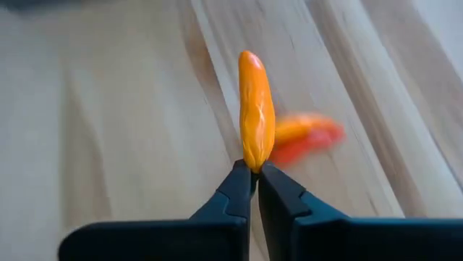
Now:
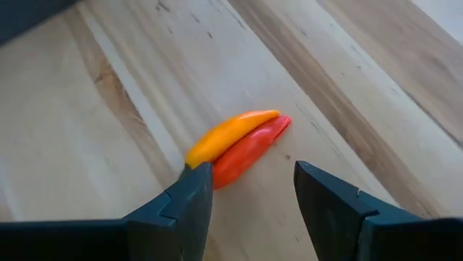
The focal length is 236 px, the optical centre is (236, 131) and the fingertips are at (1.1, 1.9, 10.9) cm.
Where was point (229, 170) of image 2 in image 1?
[289, 157]
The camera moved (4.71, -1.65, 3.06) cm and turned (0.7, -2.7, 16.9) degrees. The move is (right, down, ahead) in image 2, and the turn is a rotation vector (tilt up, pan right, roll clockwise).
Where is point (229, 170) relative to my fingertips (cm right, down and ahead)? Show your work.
In image 1: (289, 157)
Lens distortion: small
Without the rotation = (289, 157) rotated by (-0.7, 2.7, -16.9) degrees = (307, 142)
Parallax in x = 307 - 229 = 78 px
Pixels from centre = 307 - 236 = 71 px
Depth = (focal length * move right - pixels from centre * move ahead) / parallax = (236 * 4.71 - 71 * 3.06) / 78 = (1111.56 - 217.26) / 78 = 894.3 / 78 = 11.5 cm
Right of the camera = (x - centre x) * depth / focal length = (229 - 236) * 11.5 / 236 = -0.3 cm
Down from the camera = (y - centre y) * depth / focal length = (170 - 131) * 11.5 / 236 = 1.9 cm
From the fingertips = (right, down, depth) - fingertips = (-0.3, 1.9, 11.5) - (1.1, 1.9, 10.9) = (-1.4, 0.0, 0.6) cm
If I closed now, would that point be between the fingertips? yes
